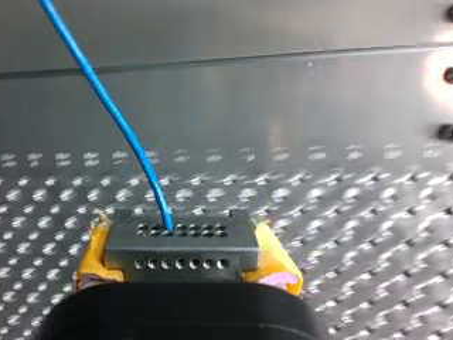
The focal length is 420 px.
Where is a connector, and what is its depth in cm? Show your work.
Position in the image: (181, 238)
Endpoints: (105, 245), (258, 245)
Apparent size = 258 − 105 = 153 px
Actual size ≈ 4.1 cm
Distance = focal length × actual size / apparent size = 420 × 4.1 / 153 = 11.3 cm
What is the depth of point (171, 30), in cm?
24.4
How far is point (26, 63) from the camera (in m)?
0.27
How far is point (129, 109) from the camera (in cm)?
26.2
